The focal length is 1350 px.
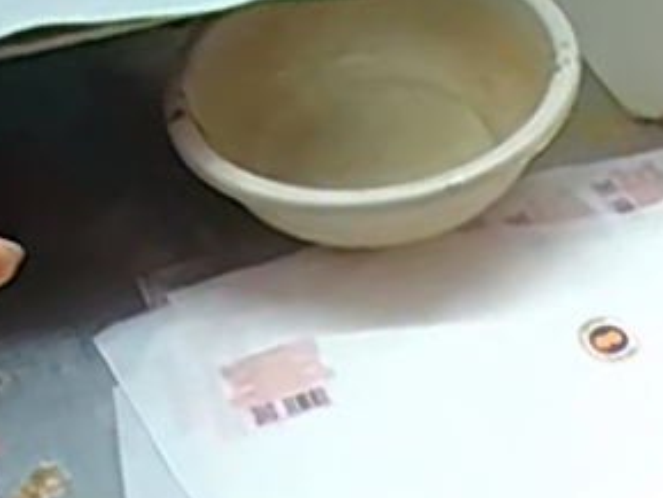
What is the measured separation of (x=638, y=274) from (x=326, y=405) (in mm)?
164

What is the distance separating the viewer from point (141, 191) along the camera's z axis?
0.67 meters

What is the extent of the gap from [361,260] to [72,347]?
0.463ft

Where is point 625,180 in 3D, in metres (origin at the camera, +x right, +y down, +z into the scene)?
(0.147, -0.034, 0.681)

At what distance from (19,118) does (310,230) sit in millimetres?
186

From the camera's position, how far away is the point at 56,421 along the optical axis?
59.0 cm

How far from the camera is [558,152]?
0.72 metres

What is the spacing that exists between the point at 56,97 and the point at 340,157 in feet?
0.49

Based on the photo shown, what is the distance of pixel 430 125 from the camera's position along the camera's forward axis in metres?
0.72

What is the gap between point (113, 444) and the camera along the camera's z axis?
577 millimetres

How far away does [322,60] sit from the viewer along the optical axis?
2.323 feet

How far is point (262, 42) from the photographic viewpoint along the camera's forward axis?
695 millimetres

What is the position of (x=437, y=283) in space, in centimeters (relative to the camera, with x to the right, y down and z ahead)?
(5.0, 1.7, 64.0)

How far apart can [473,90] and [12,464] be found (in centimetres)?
31.3

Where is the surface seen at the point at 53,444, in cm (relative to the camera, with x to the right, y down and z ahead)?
(-11.9, 8.4, 57.8)

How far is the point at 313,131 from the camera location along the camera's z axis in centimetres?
71.4

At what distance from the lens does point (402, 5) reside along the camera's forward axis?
711 mm
